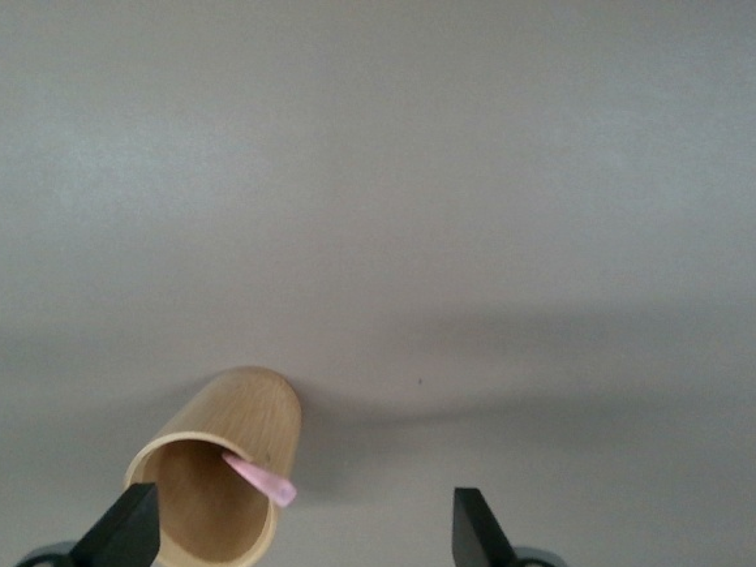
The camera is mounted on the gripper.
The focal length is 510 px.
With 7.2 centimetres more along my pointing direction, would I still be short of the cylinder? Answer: Yes
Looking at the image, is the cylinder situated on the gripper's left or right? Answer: Left
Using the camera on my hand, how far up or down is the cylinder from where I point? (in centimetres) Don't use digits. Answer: Down: eight centimetres
